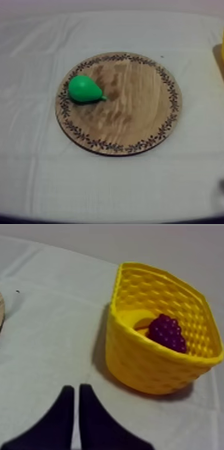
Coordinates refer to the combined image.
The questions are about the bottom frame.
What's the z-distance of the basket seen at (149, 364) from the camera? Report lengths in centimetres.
28.7 cm.
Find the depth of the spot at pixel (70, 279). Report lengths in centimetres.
50.5 cm.
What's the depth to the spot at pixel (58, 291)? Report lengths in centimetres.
46.0 cm.
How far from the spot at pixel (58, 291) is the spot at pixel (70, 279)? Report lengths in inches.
2.4 in.
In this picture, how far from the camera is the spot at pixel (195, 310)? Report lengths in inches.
16.8 in.
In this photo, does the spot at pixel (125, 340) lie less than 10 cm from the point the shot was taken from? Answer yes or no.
No.
